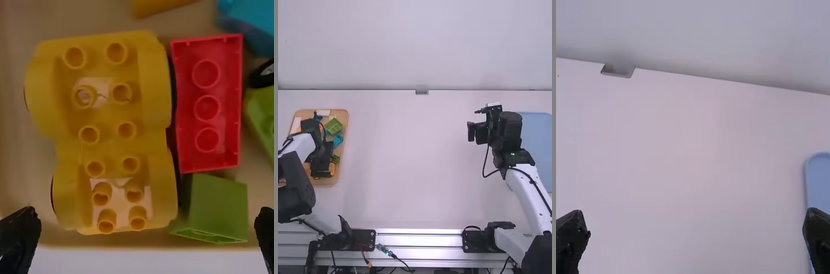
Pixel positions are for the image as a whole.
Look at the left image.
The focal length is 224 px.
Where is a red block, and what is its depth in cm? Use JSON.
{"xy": [191, 122], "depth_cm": 11.0}
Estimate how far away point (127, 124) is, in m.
0.101
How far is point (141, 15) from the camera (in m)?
0.104
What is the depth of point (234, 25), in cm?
9.8
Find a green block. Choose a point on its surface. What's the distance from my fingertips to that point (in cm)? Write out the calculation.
Where the fingertips would meet: pixel (145, 220), depth ≈ 9.5 cm
Green block: pixel (219, 206), depth ≈ 11.3 cm
Forward = object depth − fingertip depth = 11.3 − 9.5 = 1.8 cm
Right of the fingertips ≈ 3.7 cm
Down from the fingertips ≈ 0.0 cm
Straight-line distance = √(forward² + right² + down²) = √(1.8² + 3.7² + 0.0²) = 4.1 cm
